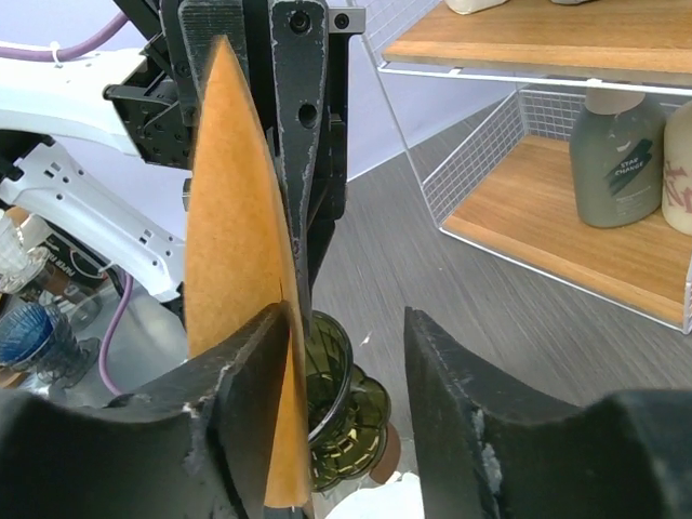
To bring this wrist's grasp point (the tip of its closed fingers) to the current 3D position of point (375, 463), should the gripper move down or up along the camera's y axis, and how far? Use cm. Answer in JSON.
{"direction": "down", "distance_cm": 11.5}

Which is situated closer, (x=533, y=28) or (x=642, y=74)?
(x=642, y=74)

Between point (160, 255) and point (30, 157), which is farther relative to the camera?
point (160, 255)

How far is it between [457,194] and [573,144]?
18.7cm

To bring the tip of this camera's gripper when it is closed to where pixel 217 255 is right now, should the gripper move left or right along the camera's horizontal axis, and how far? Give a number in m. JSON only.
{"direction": "left", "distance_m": 0.038}

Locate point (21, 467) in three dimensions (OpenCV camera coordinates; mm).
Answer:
(-23, 15, 33)

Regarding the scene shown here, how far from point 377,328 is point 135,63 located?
37.5cm

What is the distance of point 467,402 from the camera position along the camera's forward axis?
0.071m

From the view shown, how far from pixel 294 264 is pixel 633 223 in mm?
461

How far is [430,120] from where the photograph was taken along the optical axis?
0.787 m

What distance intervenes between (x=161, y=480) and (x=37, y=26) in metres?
0.735

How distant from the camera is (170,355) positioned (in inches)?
27.88

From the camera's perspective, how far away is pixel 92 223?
474 mm

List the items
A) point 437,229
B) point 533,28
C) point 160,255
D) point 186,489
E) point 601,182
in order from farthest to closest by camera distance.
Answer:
point 437,229, point 160,255, point 601,182, point 533,28, point 186,489

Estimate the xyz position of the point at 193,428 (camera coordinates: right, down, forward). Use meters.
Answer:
(-0.018, 0.020, 0.056)

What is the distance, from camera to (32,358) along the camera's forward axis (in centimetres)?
67.5

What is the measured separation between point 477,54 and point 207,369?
366 mm

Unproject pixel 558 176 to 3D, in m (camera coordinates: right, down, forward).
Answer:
(0.265, -0.103, 0.575)

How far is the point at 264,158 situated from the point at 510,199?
509 mm

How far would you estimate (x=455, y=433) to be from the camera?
66 millimetres

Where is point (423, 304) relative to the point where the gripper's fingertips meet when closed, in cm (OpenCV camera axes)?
(9.3, 3.6, 40.7)

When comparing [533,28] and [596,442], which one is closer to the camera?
[596,442]

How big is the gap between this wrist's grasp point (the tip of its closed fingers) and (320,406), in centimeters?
14.9

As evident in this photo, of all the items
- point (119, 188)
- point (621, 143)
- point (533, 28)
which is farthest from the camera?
point (119, 188)

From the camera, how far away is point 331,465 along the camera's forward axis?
0.973ft

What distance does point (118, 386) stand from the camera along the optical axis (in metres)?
0.710

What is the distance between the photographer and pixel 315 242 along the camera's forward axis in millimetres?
212
